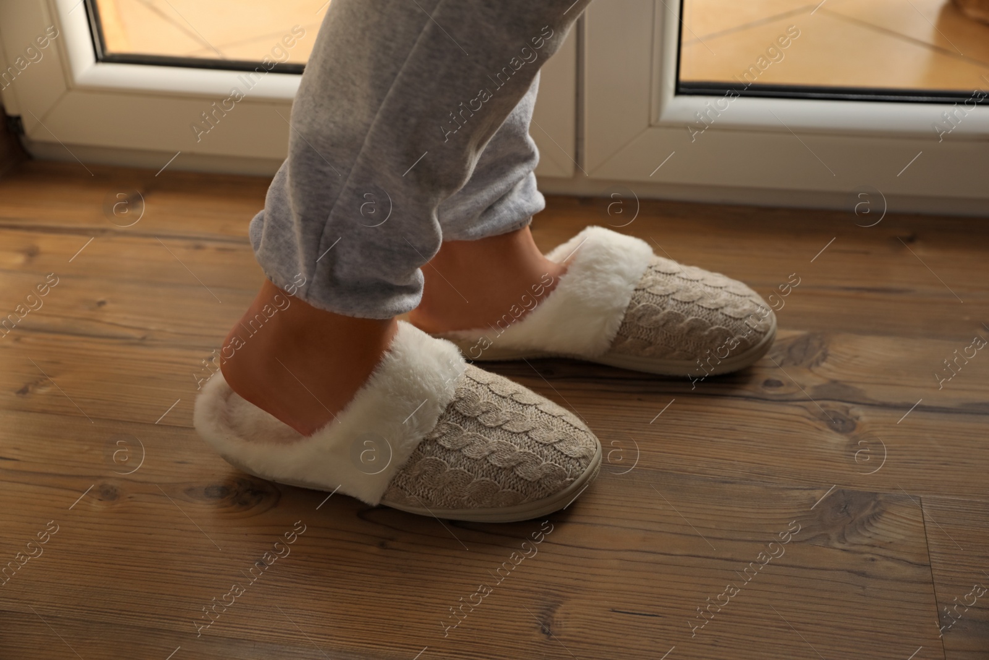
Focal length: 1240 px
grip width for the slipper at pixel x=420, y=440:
112 mm
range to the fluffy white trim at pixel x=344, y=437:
757 mm
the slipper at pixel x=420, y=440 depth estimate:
769 mm
